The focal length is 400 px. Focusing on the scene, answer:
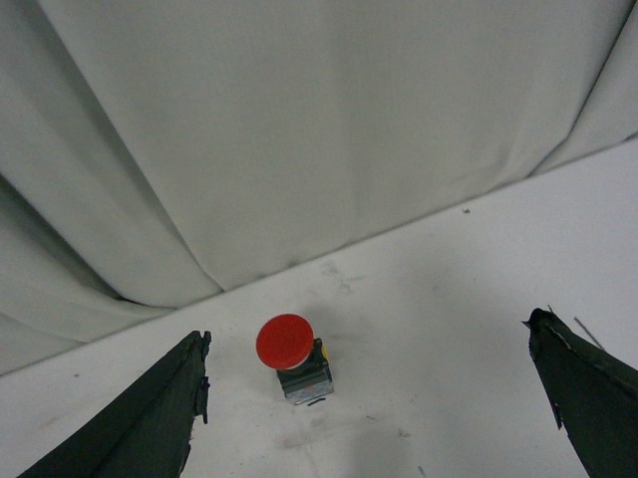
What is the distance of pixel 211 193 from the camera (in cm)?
25.9

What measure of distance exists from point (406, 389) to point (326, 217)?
0.480ft

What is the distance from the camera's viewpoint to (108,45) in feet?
0.56

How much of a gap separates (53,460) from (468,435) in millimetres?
263

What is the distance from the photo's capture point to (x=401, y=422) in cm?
27.6

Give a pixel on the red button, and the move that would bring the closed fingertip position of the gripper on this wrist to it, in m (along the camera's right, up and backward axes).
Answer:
(285, 344), offset (-0.029, -0.041, -0.150)

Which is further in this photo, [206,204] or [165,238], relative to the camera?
[165,238]

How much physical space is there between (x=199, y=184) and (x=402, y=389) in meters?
0.20

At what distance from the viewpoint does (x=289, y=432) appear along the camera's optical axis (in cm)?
28.6

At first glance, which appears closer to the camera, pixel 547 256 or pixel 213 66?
pixel 213 66

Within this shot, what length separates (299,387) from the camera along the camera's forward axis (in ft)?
0.91

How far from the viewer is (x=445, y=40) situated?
9.17 inches

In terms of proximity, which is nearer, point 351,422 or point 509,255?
point 351,422

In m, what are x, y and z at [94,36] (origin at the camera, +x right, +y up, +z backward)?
(-0.095, 0.087, -0.165)

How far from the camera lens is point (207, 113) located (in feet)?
0.70

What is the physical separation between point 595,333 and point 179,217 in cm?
30.9

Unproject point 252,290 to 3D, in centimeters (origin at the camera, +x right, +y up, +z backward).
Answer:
(-6.3, -4.4, -37.1)

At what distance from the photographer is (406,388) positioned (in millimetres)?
290
